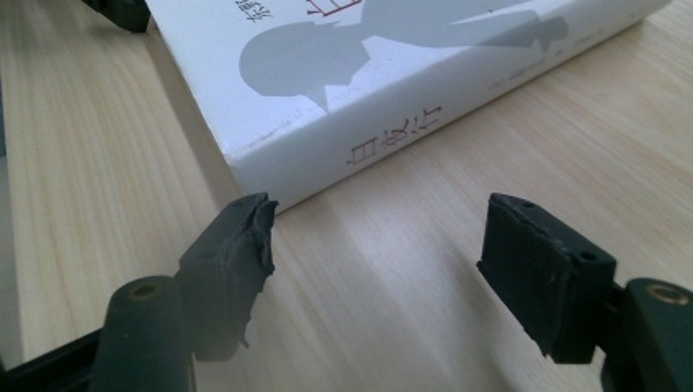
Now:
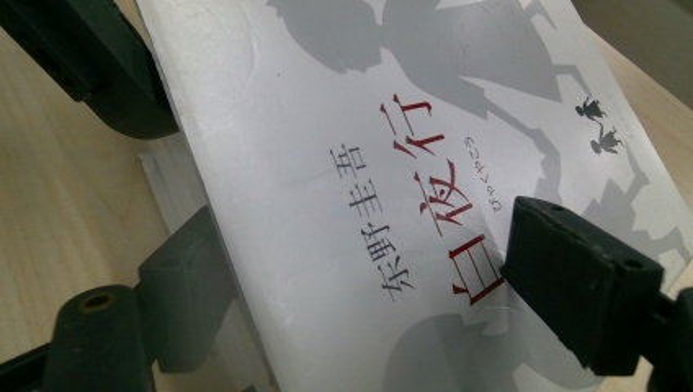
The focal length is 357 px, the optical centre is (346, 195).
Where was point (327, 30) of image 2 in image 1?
out of view
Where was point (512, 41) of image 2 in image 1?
out of view
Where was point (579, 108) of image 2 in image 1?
out of view
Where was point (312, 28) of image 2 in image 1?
out of view
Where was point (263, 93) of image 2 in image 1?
out of view
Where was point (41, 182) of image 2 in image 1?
[102, 49]
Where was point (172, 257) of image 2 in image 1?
on the gripper
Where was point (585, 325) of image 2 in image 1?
on the gripper
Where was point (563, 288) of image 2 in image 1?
on the gripper
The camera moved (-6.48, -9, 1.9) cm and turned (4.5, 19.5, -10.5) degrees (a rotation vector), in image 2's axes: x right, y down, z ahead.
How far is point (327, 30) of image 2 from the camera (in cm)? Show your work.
Match in image 1: out of view, so can't triangulate
Depth by eye ≈ 8.4 cm
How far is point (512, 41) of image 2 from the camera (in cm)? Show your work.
Match in image 1: out of view, so can't triangulate
Depth by eye ≈ 12.5 cm
